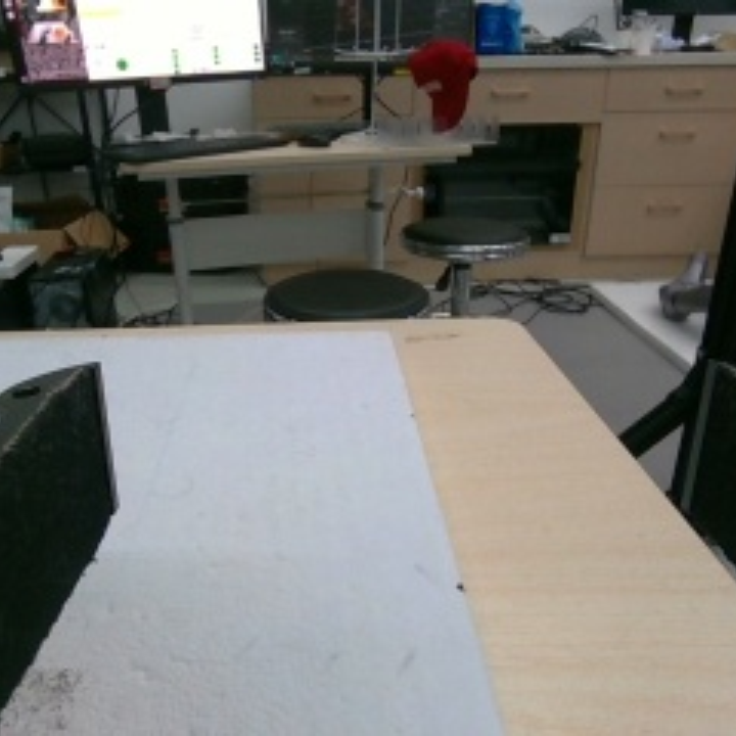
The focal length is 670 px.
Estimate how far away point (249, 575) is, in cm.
24.2
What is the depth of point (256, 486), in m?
0.293
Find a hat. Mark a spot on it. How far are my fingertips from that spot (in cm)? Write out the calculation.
Where the fingertips would meet: at (380, 406), depth ≈ 11.2 cm
Hat: at (443, 62), depth ≈ 150.4 cm
Forward = object depth − fingertip depth = 150.4 − 11.2 = 139.2 cm
Right of the fingertips ≈ 25.3 cm
Down from the fingertips ≈ -69.5 cm
Straight-line distance = √(forward² + right² + down²) = √(139.2² + 25.3² + (-69.5)²) = 157.6 cm
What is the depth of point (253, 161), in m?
1.446
